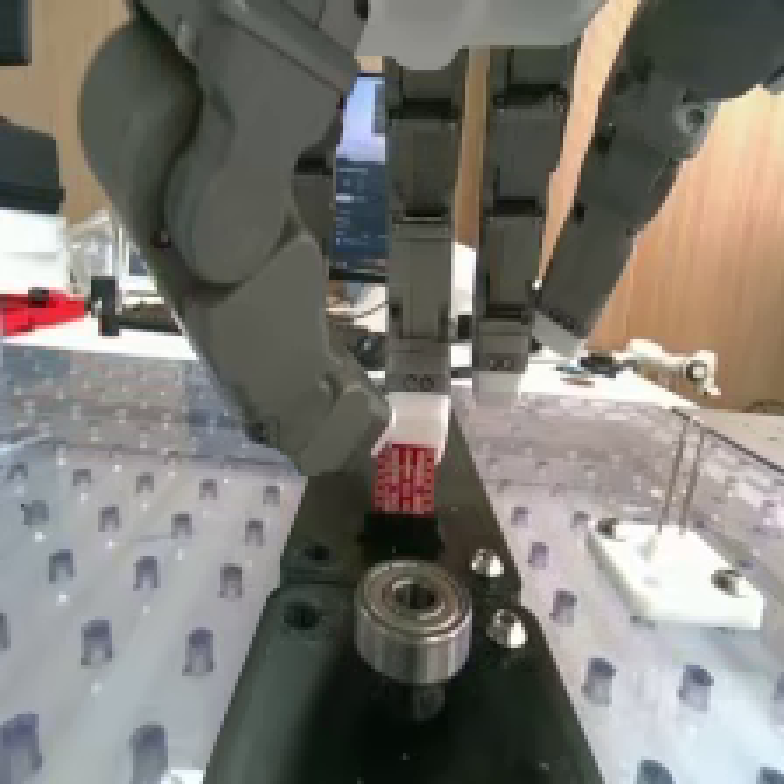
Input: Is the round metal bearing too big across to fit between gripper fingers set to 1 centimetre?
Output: Yes.
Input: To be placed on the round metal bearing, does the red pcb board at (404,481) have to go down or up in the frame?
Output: down
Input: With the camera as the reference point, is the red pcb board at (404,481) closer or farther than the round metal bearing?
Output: farther
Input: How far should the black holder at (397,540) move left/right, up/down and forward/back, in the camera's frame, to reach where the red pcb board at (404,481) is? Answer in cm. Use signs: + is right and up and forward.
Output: [0.2, 1.3, 0.5]
